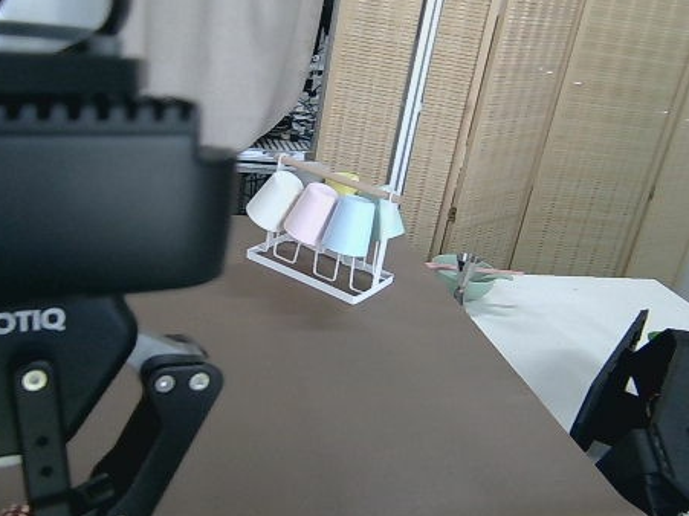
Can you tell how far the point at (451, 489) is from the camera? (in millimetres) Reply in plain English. In camera coordinates, the point at (451, 489) has a depth of 769 mm.
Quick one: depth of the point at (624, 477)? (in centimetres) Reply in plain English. Looking through the camera, the point at (624, 477) is about 87 cm away.
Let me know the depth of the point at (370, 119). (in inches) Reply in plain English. From where the picture was taken, the point at (370, 119) is about 75 in away.
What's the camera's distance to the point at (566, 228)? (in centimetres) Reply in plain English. Measured from the camera, the point at (566, 228) is 230 cm away.
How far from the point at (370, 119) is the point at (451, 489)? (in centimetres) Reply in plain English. The estimated distance from the point at (370, 119) to the point at (451, 489) is 130 cm.
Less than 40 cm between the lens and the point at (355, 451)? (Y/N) N
